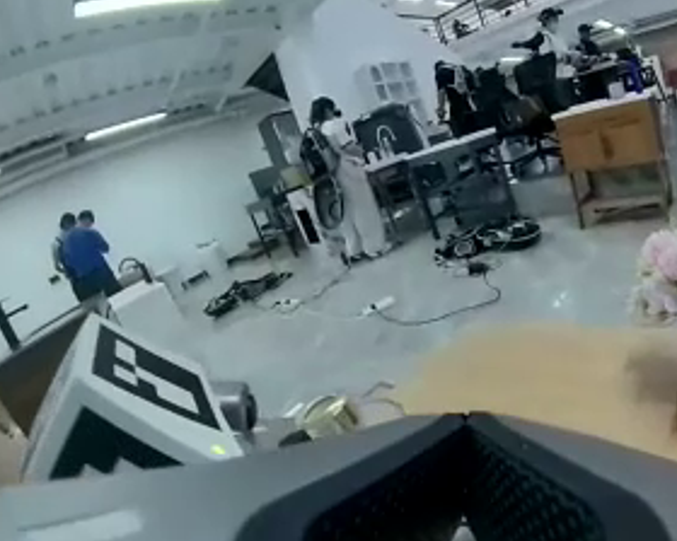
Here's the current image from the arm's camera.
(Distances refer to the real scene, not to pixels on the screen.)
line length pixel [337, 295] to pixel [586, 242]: 1.73 m.
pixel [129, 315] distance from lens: 2.65 m.
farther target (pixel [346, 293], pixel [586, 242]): Pixel [346, 293].
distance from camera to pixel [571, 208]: 2.18 m.
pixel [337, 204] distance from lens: 3.31 m.
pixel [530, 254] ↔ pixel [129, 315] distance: 2.73 m.
